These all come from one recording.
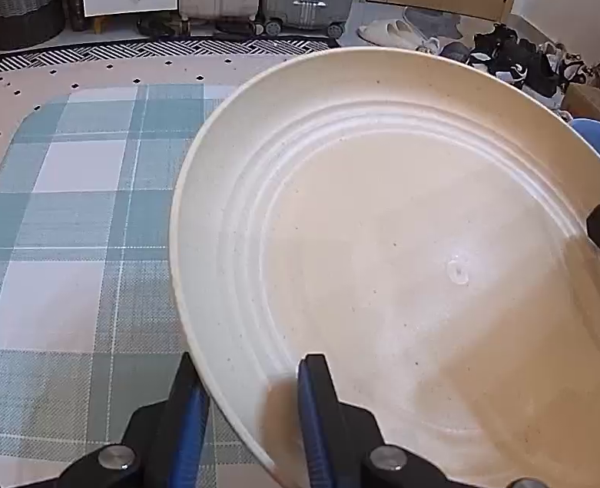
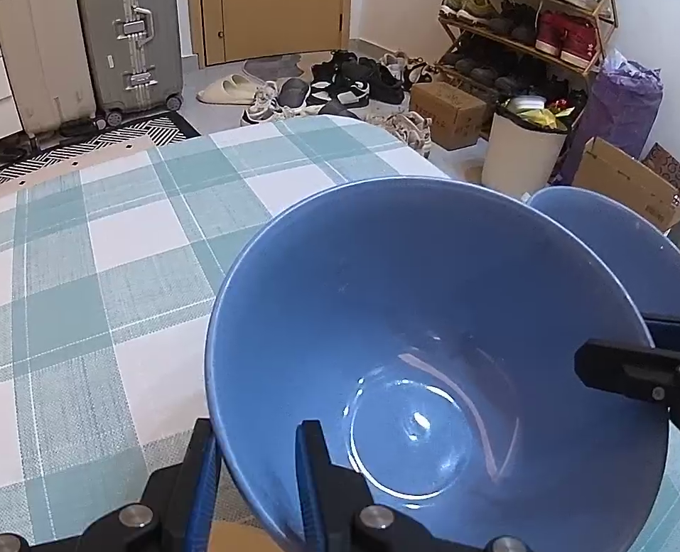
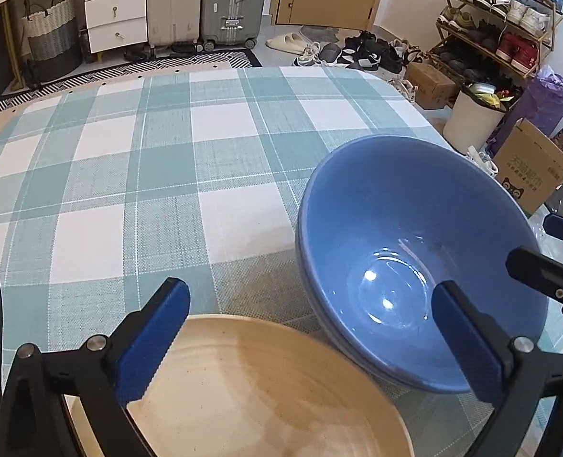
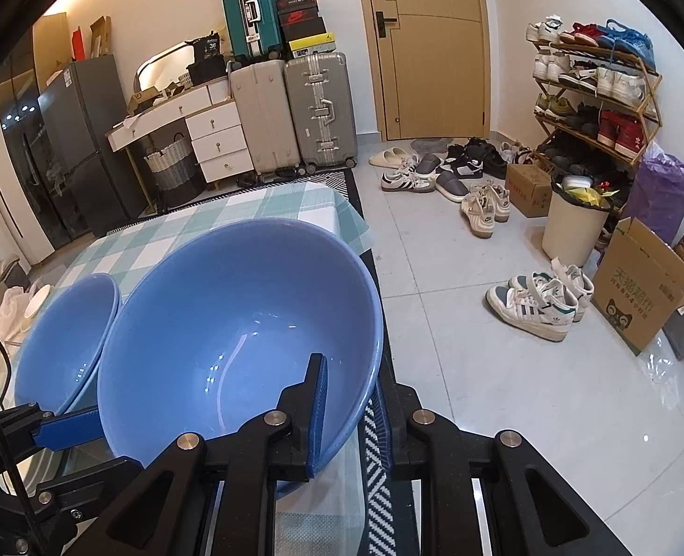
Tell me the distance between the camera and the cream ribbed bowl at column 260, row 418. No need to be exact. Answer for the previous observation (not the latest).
158 millimeters
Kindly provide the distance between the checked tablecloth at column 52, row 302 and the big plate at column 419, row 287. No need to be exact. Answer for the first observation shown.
243 millimeters
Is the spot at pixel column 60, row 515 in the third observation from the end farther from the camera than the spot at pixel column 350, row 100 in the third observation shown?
no
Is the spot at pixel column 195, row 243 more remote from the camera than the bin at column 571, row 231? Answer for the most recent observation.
no
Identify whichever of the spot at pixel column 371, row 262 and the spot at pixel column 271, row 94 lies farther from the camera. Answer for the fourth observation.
the spot at pixel column 271, row 94
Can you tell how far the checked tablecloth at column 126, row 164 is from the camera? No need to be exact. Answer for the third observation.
277 millimeters
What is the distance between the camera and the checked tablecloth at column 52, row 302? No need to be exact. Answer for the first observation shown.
289 millimeters
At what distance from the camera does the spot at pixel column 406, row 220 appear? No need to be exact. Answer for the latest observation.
1168 millimeters
